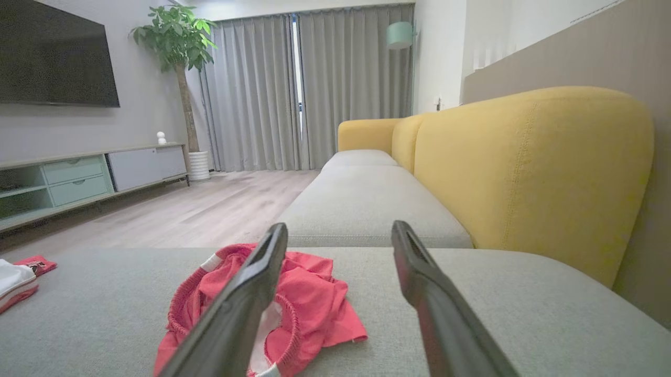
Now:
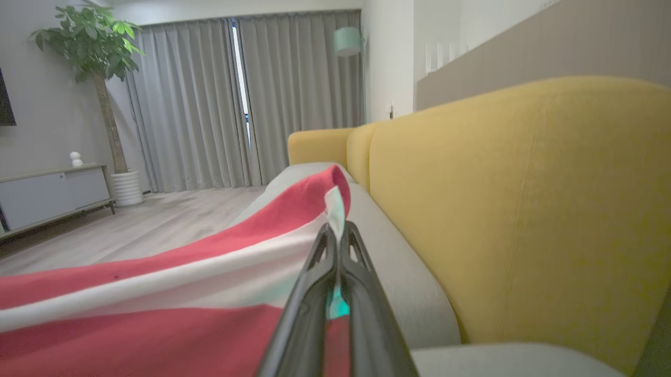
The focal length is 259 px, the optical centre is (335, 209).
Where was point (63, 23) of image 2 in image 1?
[154, 20]
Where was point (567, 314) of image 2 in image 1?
[548, 244]
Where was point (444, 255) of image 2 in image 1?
[469, 210]
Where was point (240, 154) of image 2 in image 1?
[293, 140]
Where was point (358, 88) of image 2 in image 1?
[407, 80]
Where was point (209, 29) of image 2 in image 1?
[272, 23]
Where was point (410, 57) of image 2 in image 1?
[459, 54]
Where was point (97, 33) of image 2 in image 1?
[182, 30]
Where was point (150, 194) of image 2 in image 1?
[214, 172]
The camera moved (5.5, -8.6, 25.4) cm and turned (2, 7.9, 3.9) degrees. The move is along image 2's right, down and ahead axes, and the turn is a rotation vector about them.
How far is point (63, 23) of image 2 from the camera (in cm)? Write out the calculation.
In image 1: (154, 20)
Lens distortion: too large to triangulate
Depth by eye ≈ 215.7 cm
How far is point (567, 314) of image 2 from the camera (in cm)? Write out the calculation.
In image 1: (548, 244)
Lens distortion: too large to triangulate
Depth by eye ≈ 36.8 cm
